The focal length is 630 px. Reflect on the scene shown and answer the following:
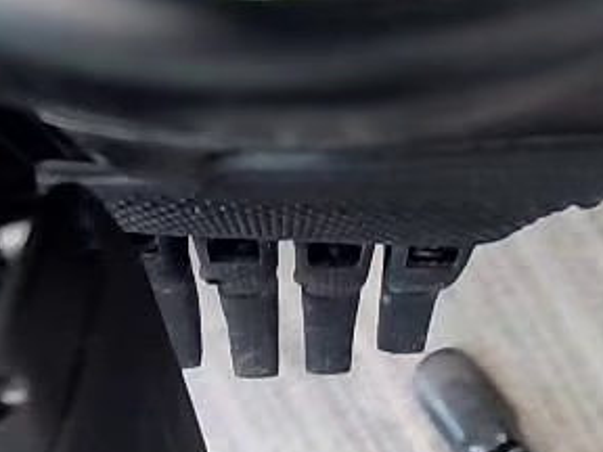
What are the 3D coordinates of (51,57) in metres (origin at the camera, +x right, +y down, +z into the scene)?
(-0.019, -0.012, 0.052)

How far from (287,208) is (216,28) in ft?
0.102

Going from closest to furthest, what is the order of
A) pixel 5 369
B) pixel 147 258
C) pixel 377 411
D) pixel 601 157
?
pixel 5 369 < pixel 601 157 < pixel 147 258 < pixel 377 411

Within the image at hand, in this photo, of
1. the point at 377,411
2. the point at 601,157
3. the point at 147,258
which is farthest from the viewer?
the point at 377,411

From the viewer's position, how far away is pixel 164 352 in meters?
0.063

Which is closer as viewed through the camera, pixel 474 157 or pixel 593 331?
pixel 474 157

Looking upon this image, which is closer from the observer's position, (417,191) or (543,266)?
(417,191)

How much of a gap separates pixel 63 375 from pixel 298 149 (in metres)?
0.029

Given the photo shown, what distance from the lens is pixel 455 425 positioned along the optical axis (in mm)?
535

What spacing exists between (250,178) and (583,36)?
34 mm

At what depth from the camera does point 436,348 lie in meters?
0.627

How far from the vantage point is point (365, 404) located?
1.886ft

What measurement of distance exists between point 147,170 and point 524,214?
47 mm

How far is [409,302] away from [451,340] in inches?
19.49

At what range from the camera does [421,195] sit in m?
0.075

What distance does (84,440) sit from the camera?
0.167ft

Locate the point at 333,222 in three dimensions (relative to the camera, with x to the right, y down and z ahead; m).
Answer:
(0.004, 0.000, 0.085)

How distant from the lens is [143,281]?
0.205ft

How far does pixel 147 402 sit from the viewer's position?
5.9cm

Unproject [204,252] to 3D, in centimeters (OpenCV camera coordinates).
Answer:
(-1.9, 0.5, 12.7)

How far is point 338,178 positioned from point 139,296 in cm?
2.4

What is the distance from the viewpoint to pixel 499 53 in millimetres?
55

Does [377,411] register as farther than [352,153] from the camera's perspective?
Yes
